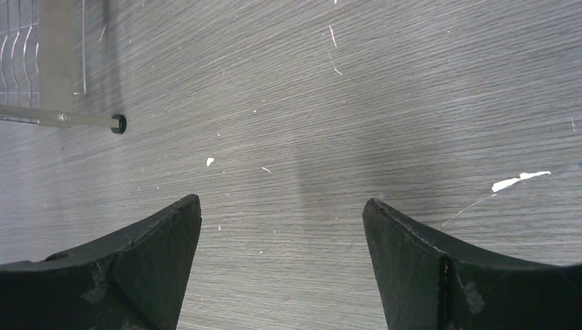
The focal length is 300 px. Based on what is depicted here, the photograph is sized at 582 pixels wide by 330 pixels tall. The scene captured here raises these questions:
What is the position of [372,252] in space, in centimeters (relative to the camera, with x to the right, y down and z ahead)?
(3.9, 3.8, 13.5)

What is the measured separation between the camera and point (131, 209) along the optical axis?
34.5 centimetres

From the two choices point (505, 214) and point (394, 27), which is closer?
point (505, 214)

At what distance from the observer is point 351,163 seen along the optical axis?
0.210 meters

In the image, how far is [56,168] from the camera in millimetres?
438

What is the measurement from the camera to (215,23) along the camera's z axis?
271 millimetres

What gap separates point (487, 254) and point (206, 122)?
249 mm

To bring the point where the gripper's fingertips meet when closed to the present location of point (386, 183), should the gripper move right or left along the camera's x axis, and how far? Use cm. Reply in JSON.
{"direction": "right", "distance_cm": 6.9}

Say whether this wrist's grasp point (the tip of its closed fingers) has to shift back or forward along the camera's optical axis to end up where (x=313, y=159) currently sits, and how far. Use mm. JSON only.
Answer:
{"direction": "forward", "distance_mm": 76}

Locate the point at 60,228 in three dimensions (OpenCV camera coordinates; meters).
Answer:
(-0.339, 0.089, 0.439)

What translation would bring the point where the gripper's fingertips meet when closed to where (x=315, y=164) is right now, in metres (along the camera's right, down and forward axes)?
(0.024, -0.021, 0.075)

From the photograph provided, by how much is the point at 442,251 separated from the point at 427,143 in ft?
0.397

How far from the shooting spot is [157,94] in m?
0.316

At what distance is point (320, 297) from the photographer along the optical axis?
0.740 feet

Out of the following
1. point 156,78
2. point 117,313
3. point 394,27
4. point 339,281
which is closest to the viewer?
point 117,313

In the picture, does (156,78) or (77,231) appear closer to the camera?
(156,78)

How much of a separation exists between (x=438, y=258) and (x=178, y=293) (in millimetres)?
97

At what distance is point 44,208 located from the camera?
0.464 meters

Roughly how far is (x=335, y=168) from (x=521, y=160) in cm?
10.8

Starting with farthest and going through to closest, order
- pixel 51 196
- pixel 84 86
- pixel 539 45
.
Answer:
pixel 51 196 > pixel 84 86 > pixel 539 45

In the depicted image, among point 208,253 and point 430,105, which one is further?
point 208,253

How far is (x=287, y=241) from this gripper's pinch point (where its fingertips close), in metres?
0.098

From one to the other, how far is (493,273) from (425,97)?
5.94 inches

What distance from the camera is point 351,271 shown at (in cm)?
21.3

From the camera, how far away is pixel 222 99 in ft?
0.884

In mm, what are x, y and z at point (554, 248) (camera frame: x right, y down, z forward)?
(142, 42, 156)

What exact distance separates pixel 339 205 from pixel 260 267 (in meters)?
0.091
